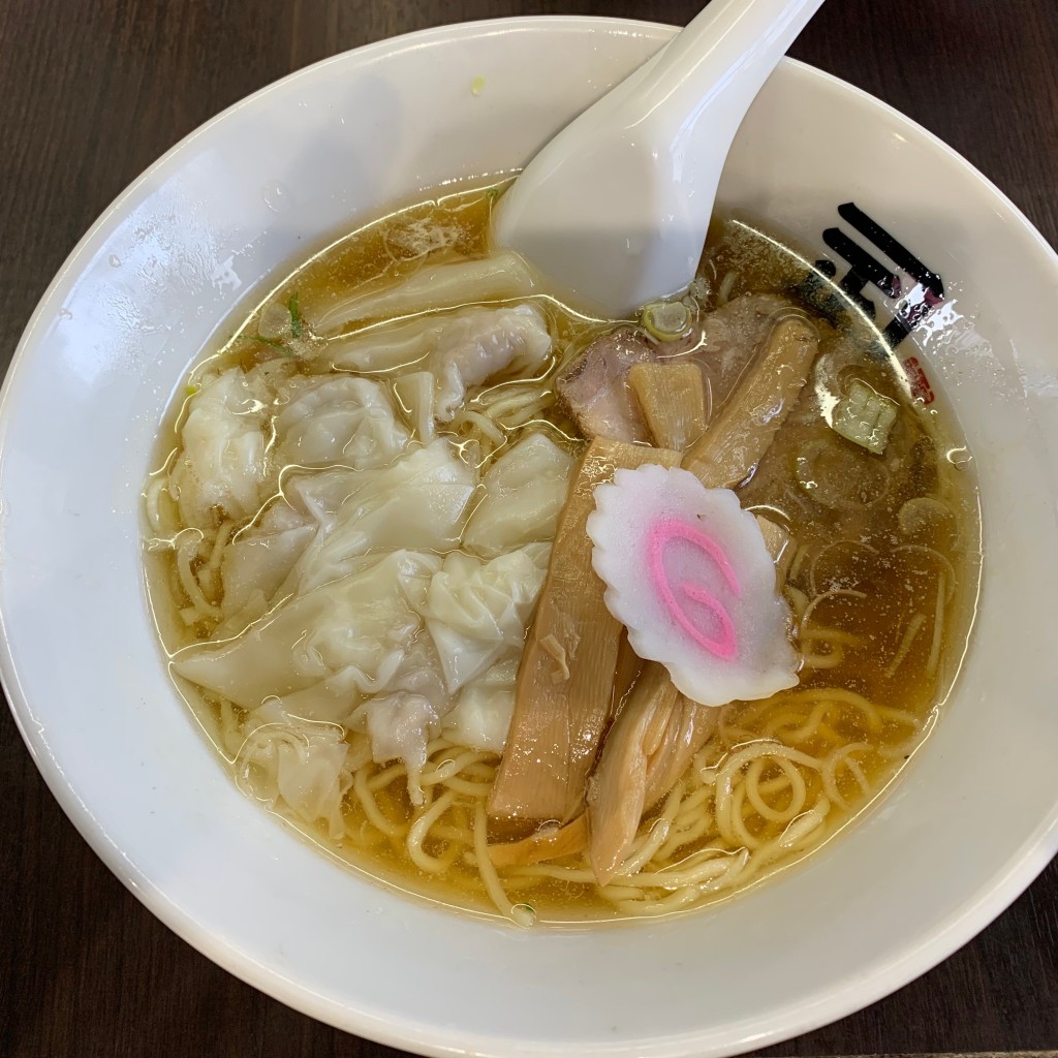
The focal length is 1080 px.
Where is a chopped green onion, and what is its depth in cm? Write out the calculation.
Location: (865, 416)
Opposite edges: (848, 386), (882, 452)
Size in pixels = sqrt((882 - 848)**2 + (452 - 386)**2) = 74 px
Actual size ~ 1.6 cm
Distance = focal length * actual size / size in pixels = 1080 * 1.6 / 74 = 23.4 cm
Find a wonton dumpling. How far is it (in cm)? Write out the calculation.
Location: (321, 635)
Opposite edges: (192, 682), (438, 568)
Size in pixels = sqrt((438 - 192)**2 + (682 - 568)**2) = 271 px
Actual size ~ 5.2 cm
Distance = focal length * actual size / size in pixels = 1080 * 5.2 / 271 = 20.7 cm
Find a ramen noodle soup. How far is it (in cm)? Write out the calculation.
Location: (557, 569)
Opposite edges: (150, 525), (969, 608)
Size in pixels = sqrt((969 - 150)**2 + (608 - 525)**2) = 823 px
Actual size ~ 16.3 cm
Distance = focal length * actual size / size in pixels = 1080 * 16.3 / 823 = 21.4 cm
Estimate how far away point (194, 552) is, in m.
0.219
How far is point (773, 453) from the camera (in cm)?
22.8
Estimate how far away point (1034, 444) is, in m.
0.206
